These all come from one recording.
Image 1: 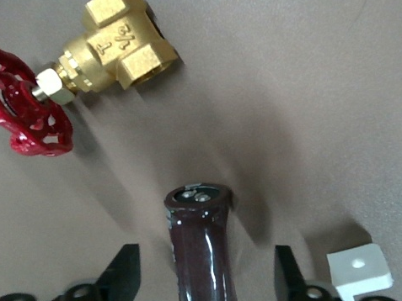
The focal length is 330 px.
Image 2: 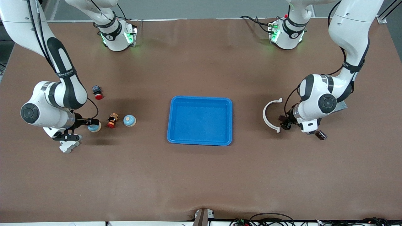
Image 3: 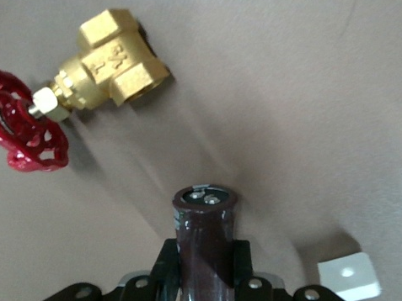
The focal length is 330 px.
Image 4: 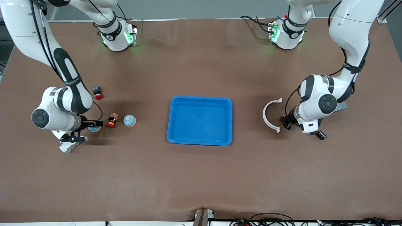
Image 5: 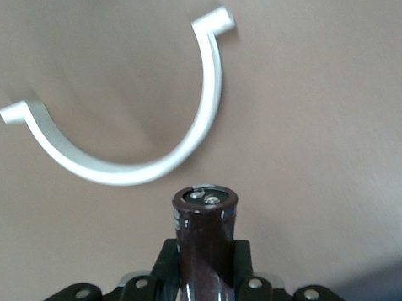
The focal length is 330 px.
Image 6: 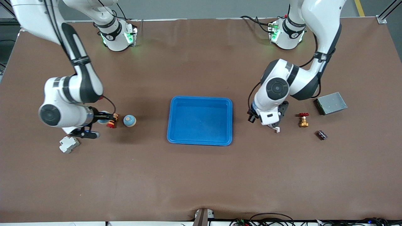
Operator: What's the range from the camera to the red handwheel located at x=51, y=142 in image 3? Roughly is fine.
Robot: Approximately 6 inches.
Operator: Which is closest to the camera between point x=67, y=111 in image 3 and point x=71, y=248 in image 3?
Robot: Point x=67, y=111 in image 3 is nearer the lens.
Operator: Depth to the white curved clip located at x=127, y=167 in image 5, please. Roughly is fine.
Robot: Roughly 11 inches from the viewpoint.
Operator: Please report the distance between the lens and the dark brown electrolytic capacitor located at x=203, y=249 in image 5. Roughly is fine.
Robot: Estimated at 6 inches.
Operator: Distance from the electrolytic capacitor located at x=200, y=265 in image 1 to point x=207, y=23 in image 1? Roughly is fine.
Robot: It comes to 4 inches.
